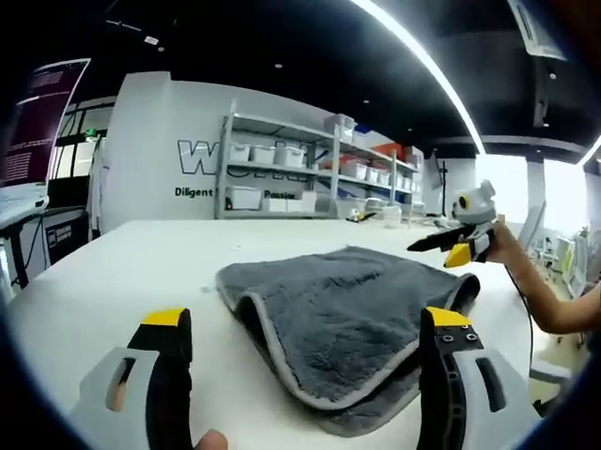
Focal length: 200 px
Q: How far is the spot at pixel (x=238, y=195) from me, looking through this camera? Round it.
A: 230 centimetres.
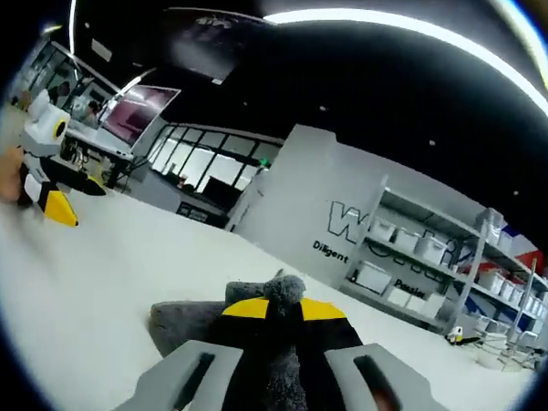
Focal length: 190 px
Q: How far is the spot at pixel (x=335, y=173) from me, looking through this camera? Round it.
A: 280 centimetres.
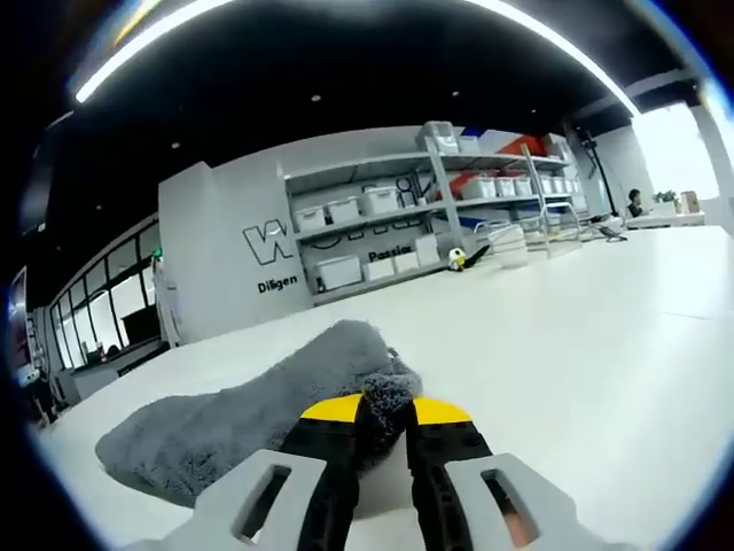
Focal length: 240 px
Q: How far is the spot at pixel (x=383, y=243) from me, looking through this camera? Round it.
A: 275 centimetres.
